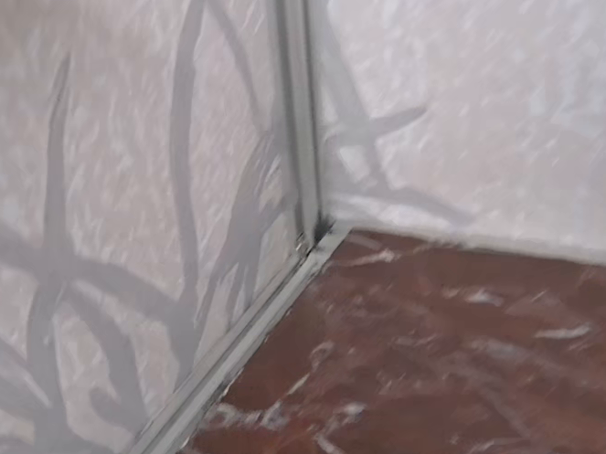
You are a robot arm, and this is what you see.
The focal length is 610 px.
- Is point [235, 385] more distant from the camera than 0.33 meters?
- yes
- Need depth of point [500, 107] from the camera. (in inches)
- 21.3 inches
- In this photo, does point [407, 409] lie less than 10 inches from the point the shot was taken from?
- no
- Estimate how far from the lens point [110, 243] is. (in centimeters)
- 41.5 centimeters
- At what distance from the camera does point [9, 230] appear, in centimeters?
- 33.8 centimeters
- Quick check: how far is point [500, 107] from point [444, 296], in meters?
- 0.144 meters
